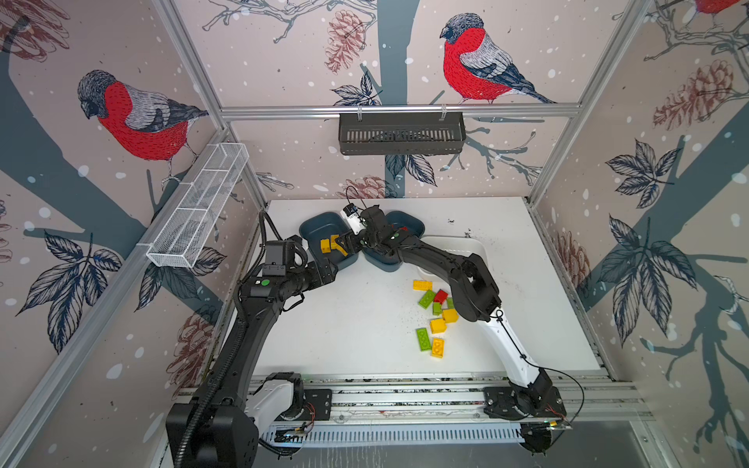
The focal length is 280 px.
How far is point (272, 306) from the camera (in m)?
0.526
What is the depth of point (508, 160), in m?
1.154
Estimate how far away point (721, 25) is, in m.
0.557
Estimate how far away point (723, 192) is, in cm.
55.2
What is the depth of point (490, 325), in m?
0.623
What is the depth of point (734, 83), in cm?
53.2
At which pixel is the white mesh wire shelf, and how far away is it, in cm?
(198, 203), 81.0 cm
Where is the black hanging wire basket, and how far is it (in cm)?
(359, 133), 97.4 cm
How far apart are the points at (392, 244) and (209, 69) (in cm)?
78.1
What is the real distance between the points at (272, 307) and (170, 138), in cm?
60.0
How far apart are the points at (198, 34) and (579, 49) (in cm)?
110.7
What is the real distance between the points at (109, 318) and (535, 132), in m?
1.311
